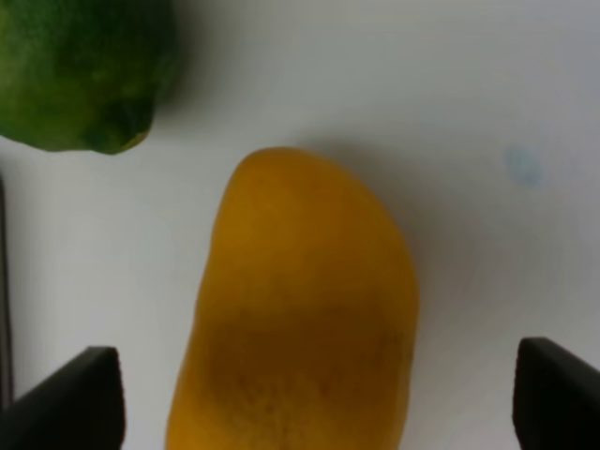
In the gripper's forward direction, the gap from the tips to the mango at pixel (300, 310) measures 0.7 inches.
